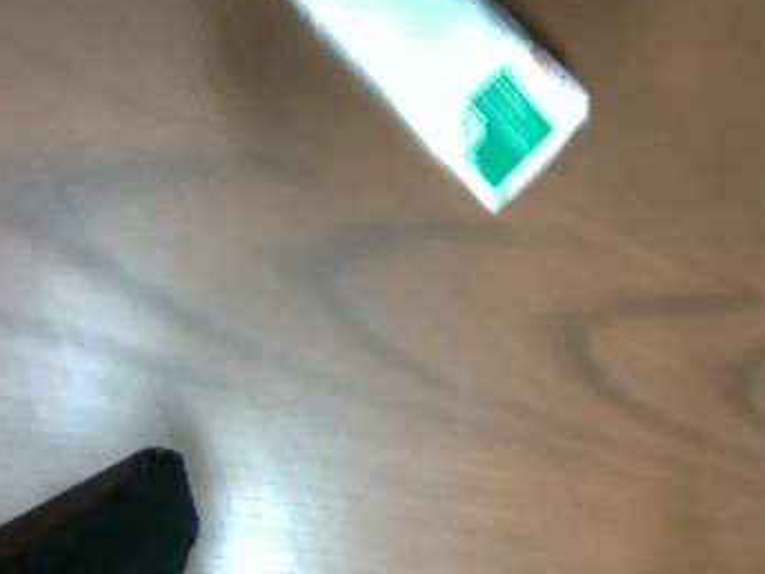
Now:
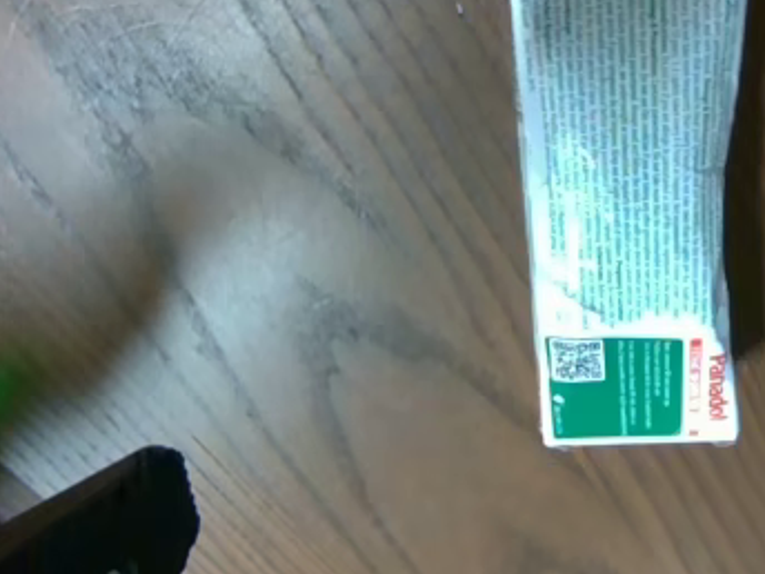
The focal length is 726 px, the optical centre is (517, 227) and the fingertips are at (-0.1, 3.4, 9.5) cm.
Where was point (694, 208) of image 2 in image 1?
out of view
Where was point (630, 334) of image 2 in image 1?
[475, 81]
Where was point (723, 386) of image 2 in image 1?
[552, 67]
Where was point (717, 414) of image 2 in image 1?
[563, 89]
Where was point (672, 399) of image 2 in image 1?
[529, 105]
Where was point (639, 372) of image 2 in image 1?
[500, 103]
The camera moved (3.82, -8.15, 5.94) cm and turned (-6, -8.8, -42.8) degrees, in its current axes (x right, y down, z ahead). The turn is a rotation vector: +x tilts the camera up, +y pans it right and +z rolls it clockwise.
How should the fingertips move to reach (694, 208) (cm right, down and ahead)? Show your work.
Match in image 1: out of view, so can't triangulate
Depth ≈ 15.9 cm
Right of the camera = (x - centre x) × depth / focal length = (694 - 517) × 15.9 / 726 = 3.9 cm
Down from the camera = (y - centre y) × depth / focal length = (208 - 227) × 15.9 / 726 = -0.4 cm
From the fingertips = (right, down, depth) - fingertips = (3.9, -0.4, 15.9) - (-0.1, 3.4, 9.5) = (4.0, -3.8, 6.4) cm
Would the fingertips close on that exact spot? no
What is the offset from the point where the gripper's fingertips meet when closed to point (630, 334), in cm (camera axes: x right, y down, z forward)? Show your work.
Match in image 1: (475, 81)
Lens distortion: small
Corrected for the turn = (475, 81) rotated by (6, 8.8, 42.8) degrees = (720, 56)
Disparity in y = 56 - 334 = -278 px
Pixels from centre = 56 - 227 = -171 px
Depth = (focal length × move down - pixels from centre × move ahead) / disparity = (726 × (-8.15) - (-171) × 5.94) / (-278) = (-5916.9 - (-1015.74)) / (-278) = -4901.16 / (-278) = 17.6 cm
Right of the camera = (x - centre x) × depth / focal length = (630 - 517) × 17.6 / 726 = 2.7 cm
Down from the camera = (y - centre y) × depth / focal length = (334 - 227) × 17.6 / 726 = 2.6 cm
From the fingertips = (right, down, depth) - fingertips = (2.7, 2.6, 17.6) - (-0.1, 3.4, 9.5) = (2.8, -0.8, 8.1) cm
Would the fingertips close on that exact spot? no
